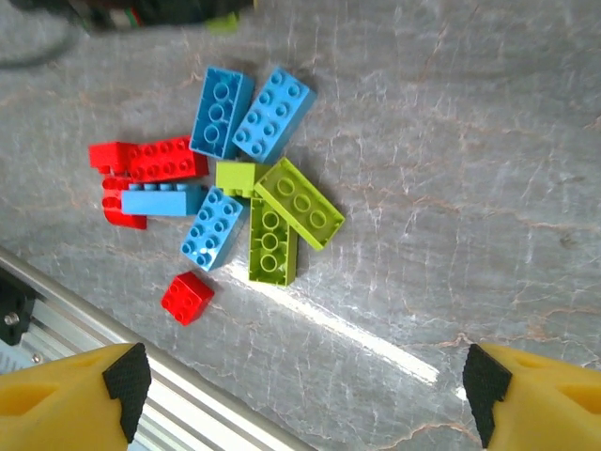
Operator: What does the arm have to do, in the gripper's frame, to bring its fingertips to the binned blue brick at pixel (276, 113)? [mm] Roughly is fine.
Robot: 20mm to the left; 28mm up; 199mm forward.
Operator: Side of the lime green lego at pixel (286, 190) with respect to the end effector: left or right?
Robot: Left.
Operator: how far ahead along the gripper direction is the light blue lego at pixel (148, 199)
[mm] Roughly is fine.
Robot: 202mm.
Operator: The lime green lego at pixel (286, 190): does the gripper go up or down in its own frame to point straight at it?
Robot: Down.
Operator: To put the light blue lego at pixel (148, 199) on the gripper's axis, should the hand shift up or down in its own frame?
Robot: Down.
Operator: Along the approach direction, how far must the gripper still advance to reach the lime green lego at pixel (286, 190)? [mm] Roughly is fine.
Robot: 175mm.
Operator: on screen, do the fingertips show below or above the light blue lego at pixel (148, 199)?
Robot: Below.
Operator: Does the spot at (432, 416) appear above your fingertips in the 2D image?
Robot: No.
